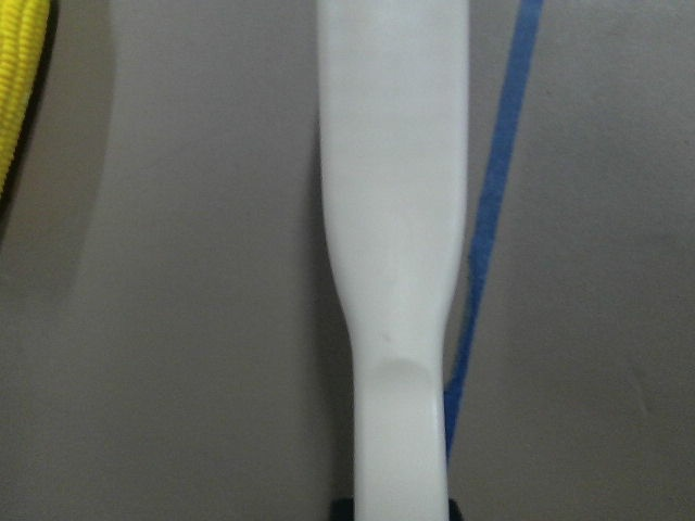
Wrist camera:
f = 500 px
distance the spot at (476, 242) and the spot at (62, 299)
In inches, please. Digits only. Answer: 9.0
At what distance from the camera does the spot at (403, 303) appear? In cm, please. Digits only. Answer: 12.8
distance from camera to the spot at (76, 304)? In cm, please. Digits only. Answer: 28.0
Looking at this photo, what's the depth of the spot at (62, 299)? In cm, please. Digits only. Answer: 28.2
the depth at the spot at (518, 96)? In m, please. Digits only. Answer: 0.230
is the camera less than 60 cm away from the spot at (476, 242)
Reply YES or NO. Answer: YES
